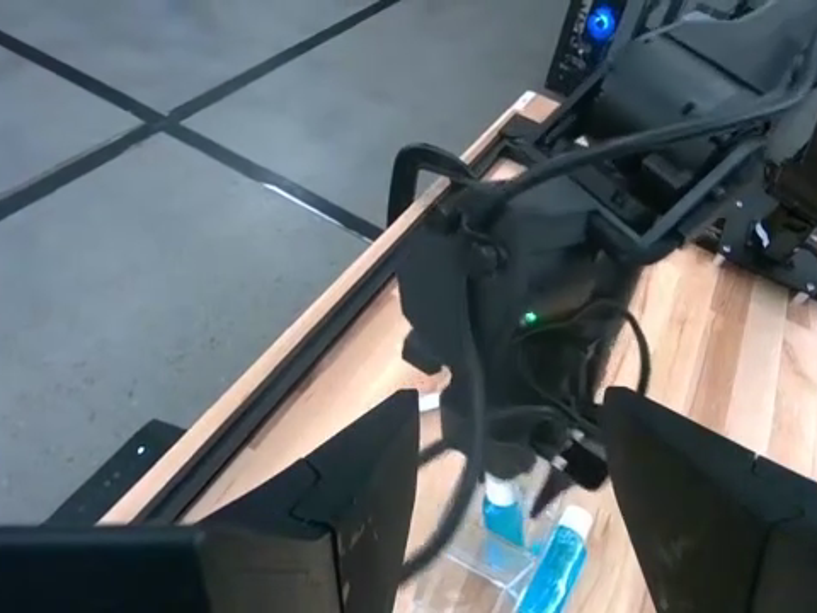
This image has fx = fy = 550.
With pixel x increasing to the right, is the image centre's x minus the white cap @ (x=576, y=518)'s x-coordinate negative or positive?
negative
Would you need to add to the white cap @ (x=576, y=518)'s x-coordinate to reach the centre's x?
no
